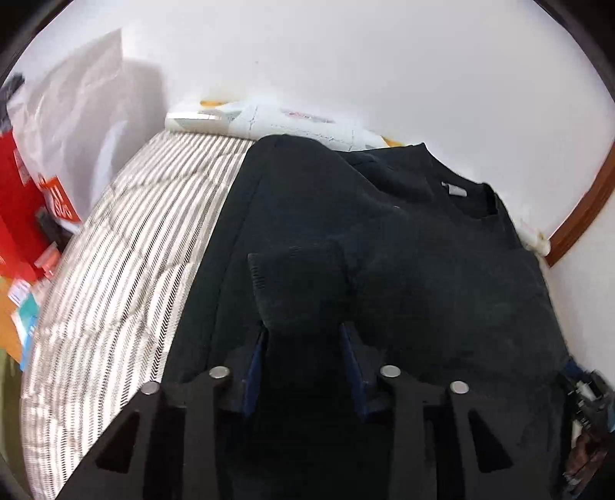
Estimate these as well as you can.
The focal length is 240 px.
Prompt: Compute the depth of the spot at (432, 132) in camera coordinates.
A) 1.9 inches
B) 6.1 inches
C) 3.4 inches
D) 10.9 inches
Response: D) 10.9 inches

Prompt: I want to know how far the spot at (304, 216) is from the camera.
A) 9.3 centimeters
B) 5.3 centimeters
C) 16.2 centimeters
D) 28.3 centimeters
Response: C) 16.2 centimeters

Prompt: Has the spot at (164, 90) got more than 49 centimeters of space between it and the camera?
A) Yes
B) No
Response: B) No

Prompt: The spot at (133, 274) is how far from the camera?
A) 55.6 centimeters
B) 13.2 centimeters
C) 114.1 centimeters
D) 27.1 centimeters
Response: B) 13.2 centimeters

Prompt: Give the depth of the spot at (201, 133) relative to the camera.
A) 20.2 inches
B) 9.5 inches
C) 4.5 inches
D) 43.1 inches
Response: B) 9.5 inches

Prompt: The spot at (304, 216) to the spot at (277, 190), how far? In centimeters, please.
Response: 3.1 centimeters

